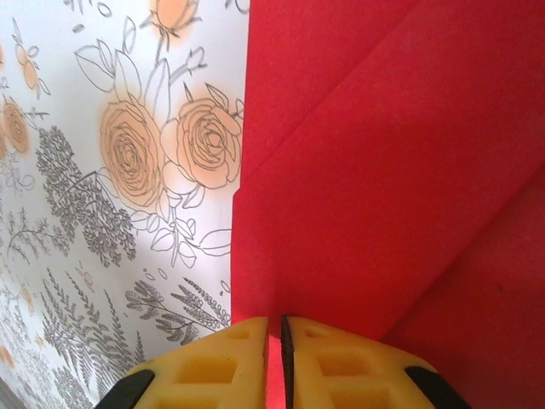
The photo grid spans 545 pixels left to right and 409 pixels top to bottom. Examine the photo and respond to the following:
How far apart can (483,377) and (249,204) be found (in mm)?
62

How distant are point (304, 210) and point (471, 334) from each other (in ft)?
0.135

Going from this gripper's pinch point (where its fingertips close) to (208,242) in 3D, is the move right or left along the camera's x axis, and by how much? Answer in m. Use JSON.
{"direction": "left", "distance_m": 0.023}

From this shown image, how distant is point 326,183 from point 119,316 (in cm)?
14.3

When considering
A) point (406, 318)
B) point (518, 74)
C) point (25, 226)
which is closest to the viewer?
point (518, 74)

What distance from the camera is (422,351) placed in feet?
0.231

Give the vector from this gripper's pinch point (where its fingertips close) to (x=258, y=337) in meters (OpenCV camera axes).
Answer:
(-0.005, -0.005, -0.017)

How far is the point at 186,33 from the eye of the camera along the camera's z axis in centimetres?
9.0

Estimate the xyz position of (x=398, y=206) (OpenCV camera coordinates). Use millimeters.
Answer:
(24, 0, 64)

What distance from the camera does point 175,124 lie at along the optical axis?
0.336 ft

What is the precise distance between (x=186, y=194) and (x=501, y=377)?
0.093 metres

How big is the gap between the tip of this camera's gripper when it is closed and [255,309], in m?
0.009

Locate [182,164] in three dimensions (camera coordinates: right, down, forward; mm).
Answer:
(-29, -13, 106)

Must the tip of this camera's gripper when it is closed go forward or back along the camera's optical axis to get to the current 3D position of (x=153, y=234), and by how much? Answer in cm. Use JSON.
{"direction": "forward", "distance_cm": 3.3}

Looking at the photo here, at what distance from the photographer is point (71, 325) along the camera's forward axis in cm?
21.2

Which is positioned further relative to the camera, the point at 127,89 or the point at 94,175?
the point at 94,175

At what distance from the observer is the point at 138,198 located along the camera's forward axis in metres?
0.126

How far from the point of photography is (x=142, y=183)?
121 millimetres

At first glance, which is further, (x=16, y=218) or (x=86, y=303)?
(x=16, y=218)

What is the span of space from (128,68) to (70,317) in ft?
0.576

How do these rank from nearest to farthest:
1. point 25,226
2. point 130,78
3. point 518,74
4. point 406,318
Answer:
point 518,74
point 406,318
point 130,78
point 25,226

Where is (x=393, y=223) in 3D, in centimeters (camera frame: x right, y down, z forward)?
(2.3, 0.4, 6.5)

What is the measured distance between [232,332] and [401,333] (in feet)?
0.127

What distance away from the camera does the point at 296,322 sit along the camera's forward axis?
0.274 ft

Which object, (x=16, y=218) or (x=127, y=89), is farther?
(x=16, y=218)

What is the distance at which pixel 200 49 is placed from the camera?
8.9cm

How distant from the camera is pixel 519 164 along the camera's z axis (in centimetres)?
5.3
